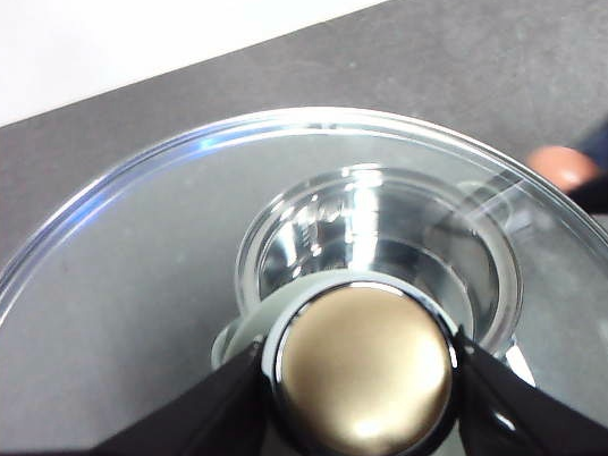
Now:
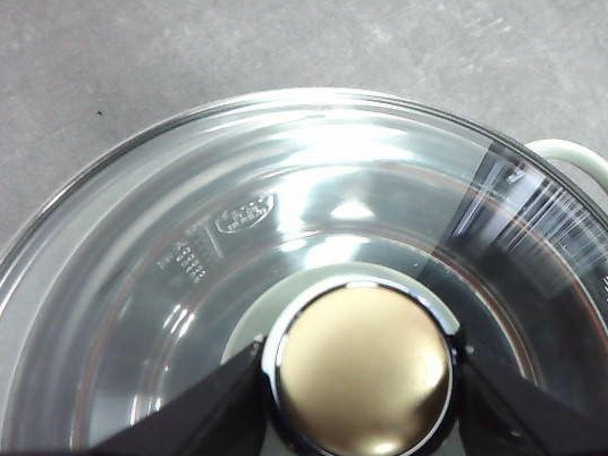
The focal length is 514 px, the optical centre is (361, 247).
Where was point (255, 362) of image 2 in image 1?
on the gripper
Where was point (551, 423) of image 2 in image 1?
on the gripper
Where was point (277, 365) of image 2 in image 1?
moved
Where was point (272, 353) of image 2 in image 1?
moved
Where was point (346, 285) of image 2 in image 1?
moved
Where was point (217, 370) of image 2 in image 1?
on the gripper
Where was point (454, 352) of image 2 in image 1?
on the gripper
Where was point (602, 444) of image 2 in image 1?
on the gripper
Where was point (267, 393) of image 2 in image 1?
on the gripper
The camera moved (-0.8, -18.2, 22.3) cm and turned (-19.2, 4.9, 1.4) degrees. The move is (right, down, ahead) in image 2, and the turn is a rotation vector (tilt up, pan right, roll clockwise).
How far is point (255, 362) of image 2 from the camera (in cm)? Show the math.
In image 1: it moves with the camera, so can't triangulate
Depth ≈ 11.3 cm
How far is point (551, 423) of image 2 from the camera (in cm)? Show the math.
In image 1: it moves with the camera, so can't triangulate
Depth ≈ 8.6 cm
